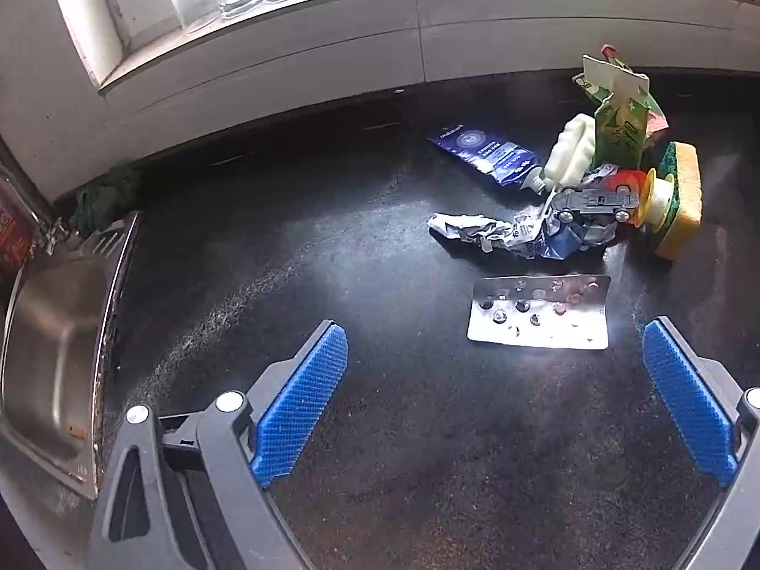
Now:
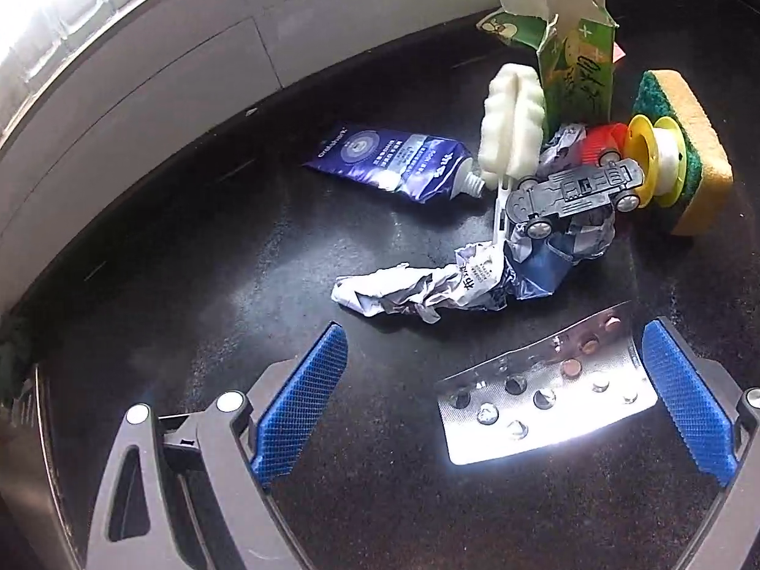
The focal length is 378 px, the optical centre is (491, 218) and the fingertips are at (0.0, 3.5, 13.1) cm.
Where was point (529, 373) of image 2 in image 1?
[533, 302]
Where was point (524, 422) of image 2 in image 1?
[520, 329]
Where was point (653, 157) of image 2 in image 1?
[650, 196]
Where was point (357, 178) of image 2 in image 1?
[464, 158]
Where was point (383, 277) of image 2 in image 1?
[465, 219]
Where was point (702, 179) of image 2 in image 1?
[676, 217]
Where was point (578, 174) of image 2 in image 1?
[600, 192]
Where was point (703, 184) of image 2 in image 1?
[676, 221]
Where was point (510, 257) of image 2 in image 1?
[544, 229]
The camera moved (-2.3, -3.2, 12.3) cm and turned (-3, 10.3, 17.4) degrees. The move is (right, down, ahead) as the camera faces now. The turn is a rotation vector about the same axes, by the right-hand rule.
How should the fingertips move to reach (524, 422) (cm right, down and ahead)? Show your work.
Match in image 1: (520, 329)
Lens distortion: too large to triangulate
Estimated depth ≈ 16.8 cm
Right of the camera ≈ 1.6 cm
Down from the camera ≈ 10.1 cm
Offset = (right, down, depth) - fingertips = (1.6, 10.1, 16.8) - (0.0, 3.5, 13.1) = (1.6, 6.6, 3.7) cm
Between the fingers? no
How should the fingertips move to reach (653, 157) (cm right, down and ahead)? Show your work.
Match in image 1: (650, 196)
Lens distortion: small
Corrected for the turn = (650, 196) rotated by (3, -10.3, -17.4) degrees = (561, 143)
Parallax in x = 561 - 653 = -92 px
Pixels from centre = 561 - 491 = 70 px
Depth = (focal length × move right - pixels from centre × move ahead) / parallax = (378 × (-2.3) - 70 × 12.3) / (-92) = (-869.4 - 861) / (-92) = -1730.4 / (-92) = 18.8 cm
Right of the camera ≈ 8.7 cm
Down from the camera ≈ -3.3 cm
Offset = (right, down, depth) - fingertips = (8.7, -3.3, 18.8) - (0.0, 3.5, 13.1) = (8.7, -6.8, 5.7) cm
Between the fingers? no
